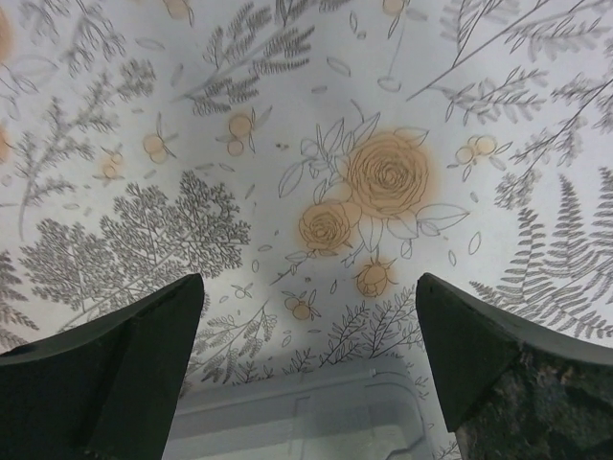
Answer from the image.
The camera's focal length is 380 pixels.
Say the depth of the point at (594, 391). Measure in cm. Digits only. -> 5
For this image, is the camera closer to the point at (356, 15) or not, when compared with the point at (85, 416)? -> No
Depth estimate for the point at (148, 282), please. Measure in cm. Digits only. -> 22
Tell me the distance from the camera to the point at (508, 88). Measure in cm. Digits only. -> 17
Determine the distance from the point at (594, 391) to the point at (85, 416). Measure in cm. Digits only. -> 9
